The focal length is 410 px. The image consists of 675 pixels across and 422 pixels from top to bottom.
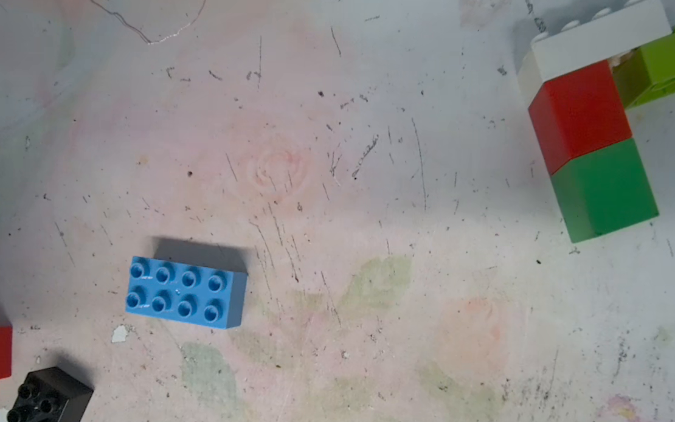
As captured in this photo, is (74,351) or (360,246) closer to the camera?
(360,246)

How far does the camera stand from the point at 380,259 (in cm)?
24.6

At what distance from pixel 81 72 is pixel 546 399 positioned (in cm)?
35.7

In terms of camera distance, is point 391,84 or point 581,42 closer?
point 581,42

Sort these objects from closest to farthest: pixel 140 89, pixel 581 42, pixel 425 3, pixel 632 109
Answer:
pixel 581 42 < pixel 632 109 < pixel 425 3 < pixel 140 89

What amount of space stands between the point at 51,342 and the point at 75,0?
0.218 meters

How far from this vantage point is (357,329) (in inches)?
9.51

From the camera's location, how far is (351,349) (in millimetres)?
240

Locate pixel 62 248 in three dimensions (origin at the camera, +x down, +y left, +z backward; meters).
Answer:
(0.026, 0.183, -0.290)

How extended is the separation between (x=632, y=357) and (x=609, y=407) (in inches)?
1.14

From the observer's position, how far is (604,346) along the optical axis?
0.697 ft

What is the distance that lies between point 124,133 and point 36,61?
0.278ft

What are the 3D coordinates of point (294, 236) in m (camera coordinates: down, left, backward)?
(0.016, 0.026, -0.259)

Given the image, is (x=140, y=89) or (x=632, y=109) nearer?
(x=632, y=109)

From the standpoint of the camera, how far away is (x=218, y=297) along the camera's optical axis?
9.50 inches

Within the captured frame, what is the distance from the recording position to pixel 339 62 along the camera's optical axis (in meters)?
0.271

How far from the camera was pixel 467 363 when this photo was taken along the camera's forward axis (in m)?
0.226

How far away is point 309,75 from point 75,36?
0.169 metres

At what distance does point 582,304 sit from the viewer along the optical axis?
0.219 metres

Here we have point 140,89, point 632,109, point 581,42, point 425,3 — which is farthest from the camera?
point 140,89

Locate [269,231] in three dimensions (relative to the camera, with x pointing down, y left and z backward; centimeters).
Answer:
(1.4, 4.1, -26.2)

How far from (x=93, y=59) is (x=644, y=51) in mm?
333

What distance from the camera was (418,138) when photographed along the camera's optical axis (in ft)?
0.831
